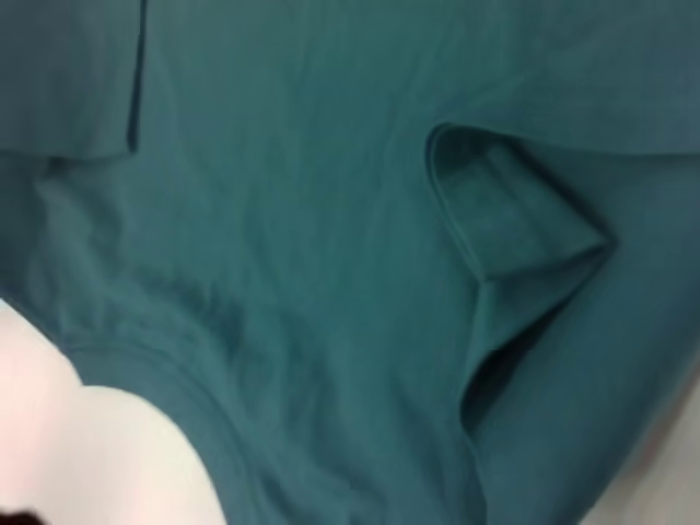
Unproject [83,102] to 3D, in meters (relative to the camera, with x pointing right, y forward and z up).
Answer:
(-0.172, 0.421, 0.103)

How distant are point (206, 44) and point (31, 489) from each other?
29.8cm

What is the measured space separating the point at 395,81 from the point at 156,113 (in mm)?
162

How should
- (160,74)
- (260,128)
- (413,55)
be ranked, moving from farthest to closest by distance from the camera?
(160,74)
(260,128)
(413,55)

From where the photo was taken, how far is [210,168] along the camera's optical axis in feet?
1.10

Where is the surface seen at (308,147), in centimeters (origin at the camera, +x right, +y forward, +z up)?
(-2.1, 29.6, 5.3)

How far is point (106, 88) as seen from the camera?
0.41m

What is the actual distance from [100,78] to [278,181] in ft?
0.59

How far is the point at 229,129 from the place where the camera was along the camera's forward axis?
1.083 ft

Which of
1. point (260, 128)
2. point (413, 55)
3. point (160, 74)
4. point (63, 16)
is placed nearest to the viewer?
point (413, 55)

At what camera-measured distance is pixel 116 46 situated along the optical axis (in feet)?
1.33

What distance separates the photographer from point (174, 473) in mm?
342

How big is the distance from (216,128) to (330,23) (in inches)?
3.25

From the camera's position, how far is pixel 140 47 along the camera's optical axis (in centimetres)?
39.0

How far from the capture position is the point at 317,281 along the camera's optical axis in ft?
0.93

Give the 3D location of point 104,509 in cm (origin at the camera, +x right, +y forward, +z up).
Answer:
(-14.2, 37.6, -13.7)

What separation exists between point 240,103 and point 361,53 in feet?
0.25

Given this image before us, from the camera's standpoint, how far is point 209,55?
0.34 meters

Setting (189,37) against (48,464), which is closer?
(189,37)

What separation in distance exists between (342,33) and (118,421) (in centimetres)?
24.3

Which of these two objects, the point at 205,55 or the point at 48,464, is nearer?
the point at 205,55

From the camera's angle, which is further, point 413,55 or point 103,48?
point 103,48

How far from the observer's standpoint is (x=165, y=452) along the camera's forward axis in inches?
13.70
